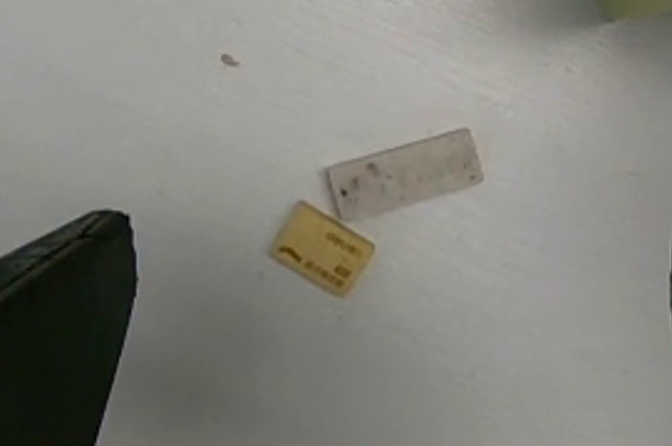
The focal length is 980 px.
(1) How long is it, the yellow tag?
Solution: 32 millimetres.
